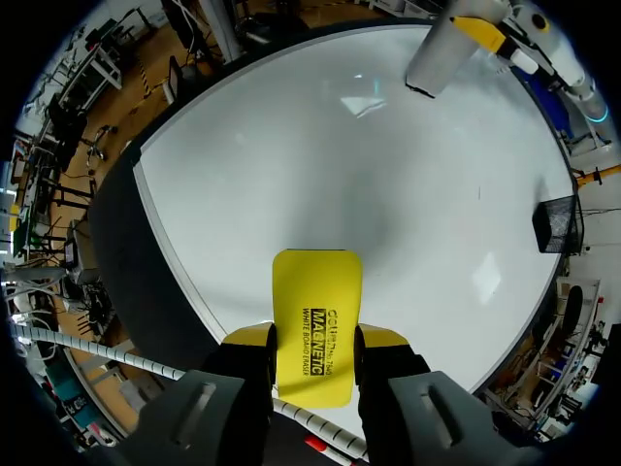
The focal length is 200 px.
the whiteboard seen at (320, 165) camera distance ... 7.4 inches
the spot at (474, 140) depth estimate ... 7.6 inches
distance camera to the eraser seen at (317, 325) ... 4.2 inches
the spot at (323, 171) depth (from camera) ... 7.4 inches
distance from camera to the spot at (237, 209) ... 7.3 inches
